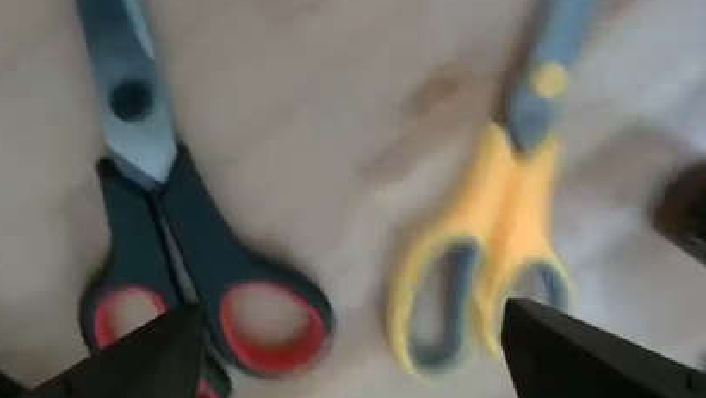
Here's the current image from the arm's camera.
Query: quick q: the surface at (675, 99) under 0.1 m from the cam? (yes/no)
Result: No
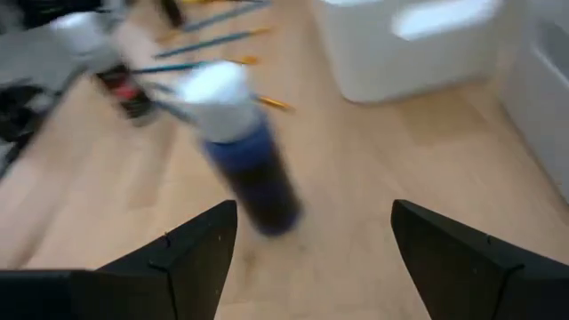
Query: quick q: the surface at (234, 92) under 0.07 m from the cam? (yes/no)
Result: No
